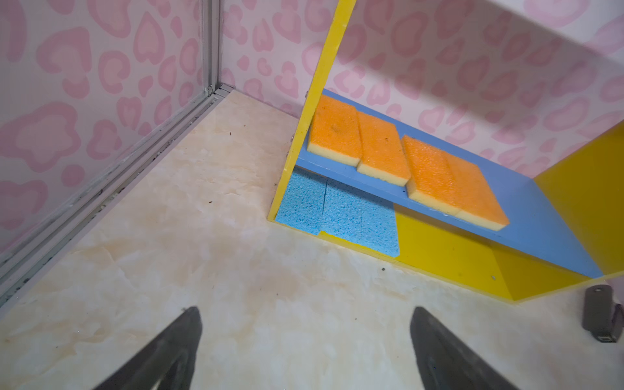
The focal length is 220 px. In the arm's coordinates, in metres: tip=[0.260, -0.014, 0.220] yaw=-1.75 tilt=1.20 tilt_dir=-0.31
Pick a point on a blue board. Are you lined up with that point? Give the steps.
Blue board: at (536, 233)
Spot straight below the gripper: (243, 368)
Error right in the picture ≈ 0.402 m
Error up in the picture ≈ 0.152 m
Picture right, in the arm's axes = (cos(yaw), sin(yaw)) = (cos(-1.75), sin(-1.75)) = (-0.178, -0.984)
Picture up, in the arm's axes = (-sin(yaw), cos(yaw)) = (0.984, -0.178)
Move = error right × picture right + error up × picture up = 0.402 × (-0.178, -0.984) + 0.152 × (0.984, -0.178) = (0.078, -0.423) m
New position = tip + move = (0.260, -0.014) + (0.078, -0.423) = (0.338, -0.437) m
Length of the move = √(0.078² + (-0.423)²) = 0.430 m
Lined up (within 0.02 m)? 0.430 ≥ 0.02, so no
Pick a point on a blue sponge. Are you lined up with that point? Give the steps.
Blue sponge: at (358, 215)
Spot straight below the gripper: (243, 368)
Error right in the picture ≈ 0.171 m
Error up in the picture ≈ 0.214 m
Picture right, in the arm's axes = (cos(yaw), sin(yaw)) = (cos(-1.75), sin(-1.75)) = (-0.178, -0.984)
Picture up, in the arm's axes = (-sin(yaw), cos(yaw)) = (0.984, -0.178)
Move = error right × picture right + error up × picture up = 0.171 × (-0.178, -0.984) + 0.214 × (0.984, -0.178) = (0.180, -0.206) m
New position = tip + move = (0.260, -0.014) + (0.180, -0.206) = (0.440, -0.220) m
Length of the move = √(0.180² + (-0.206)²) = 0.274 m
Lined up (within 0.02 m)? 0.274 ≥ 0.02, so no
